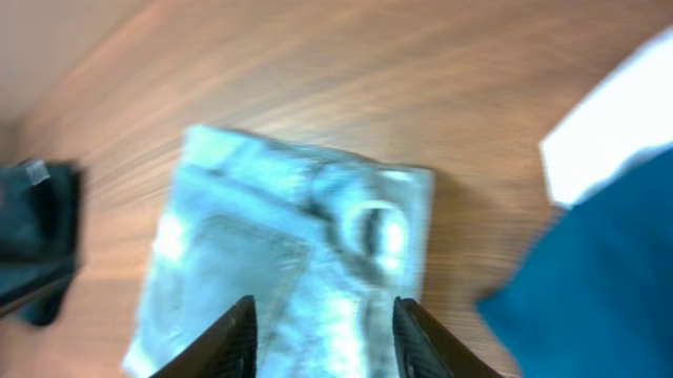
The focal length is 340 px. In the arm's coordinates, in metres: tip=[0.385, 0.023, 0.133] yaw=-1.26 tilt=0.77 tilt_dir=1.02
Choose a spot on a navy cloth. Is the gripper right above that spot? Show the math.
Navy cloth: at (578, 316)
Spot straight below the gripper: (455, 269)
Gap right in the picture ≈ 0.062 m
Gap up in the picture ≈ -0.015 m
Picture right, in the arm's axes = (cos(yaw), sin(yaw)) = (cos(-1.26), sin(-1.26)) = (0.306, -0.952)
Picture up, in the arm's axes = (-sin(yaw), cos(yaw)) = (0.952, 0.306)
Move = gap right × picture right + gap up × picture up = 0.062 × (0.306, -0.952) + (-0.015) × (0.952, 0.306) = (0.005, -0.064) m
Goal = tip + move = (0.385, 0.023) + (0.005, -0.064) = (0.390, -0.041) m
Length of the move = √(0.005² + (-0.064)²) = 0.064 m
Lined up (within 0.02 m)? 0.064 ≥ 0.02, so no
